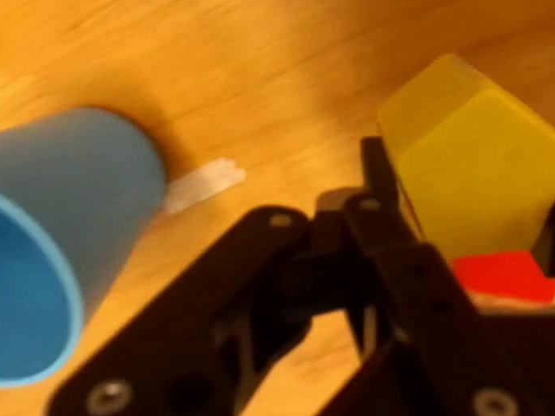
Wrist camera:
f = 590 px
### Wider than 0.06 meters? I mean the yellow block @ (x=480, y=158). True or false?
false

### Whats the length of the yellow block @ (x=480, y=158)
~0.051 meters

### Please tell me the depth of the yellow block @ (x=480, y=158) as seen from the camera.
~0.134 meters

